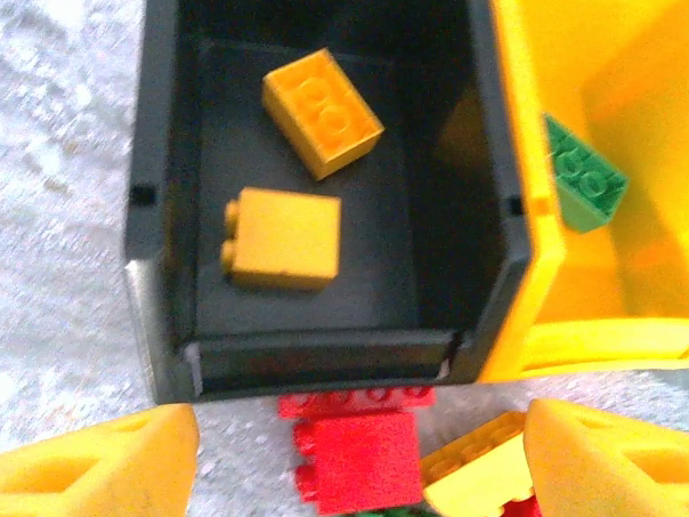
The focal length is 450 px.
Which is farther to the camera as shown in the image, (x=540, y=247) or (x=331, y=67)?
(x=331, y=67)

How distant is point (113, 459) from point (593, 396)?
227mm

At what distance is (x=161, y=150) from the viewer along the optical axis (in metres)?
0.123

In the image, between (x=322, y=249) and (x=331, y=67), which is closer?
(x=322, y=249)

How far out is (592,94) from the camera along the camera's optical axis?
0.852ft

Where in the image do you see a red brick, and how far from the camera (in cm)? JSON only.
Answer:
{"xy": [358, 459], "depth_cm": 16.0}

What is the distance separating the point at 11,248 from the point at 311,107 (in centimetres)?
13.6

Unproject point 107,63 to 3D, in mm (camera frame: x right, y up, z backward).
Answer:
(-110, 91, -208)

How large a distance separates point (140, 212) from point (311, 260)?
0.224ft

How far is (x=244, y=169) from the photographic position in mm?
207

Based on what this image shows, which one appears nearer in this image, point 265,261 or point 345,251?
point 265,261

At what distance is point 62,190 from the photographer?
0.621 ft

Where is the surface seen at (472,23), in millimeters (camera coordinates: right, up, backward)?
(47, 86, -162)

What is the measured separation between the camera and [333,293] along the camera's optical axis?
202 mm

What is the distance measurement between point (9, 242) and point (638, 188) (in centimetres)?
29.5

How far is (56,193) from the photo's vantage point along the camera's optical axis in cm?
18.9

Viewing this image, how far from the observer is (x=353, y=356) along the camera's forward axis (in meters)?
0.160

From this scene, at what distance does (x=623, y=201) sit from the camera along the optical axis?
0.239 metres

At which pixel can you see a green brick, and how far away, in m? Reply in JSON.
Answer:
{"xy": [581, 171], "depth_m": 0.235}
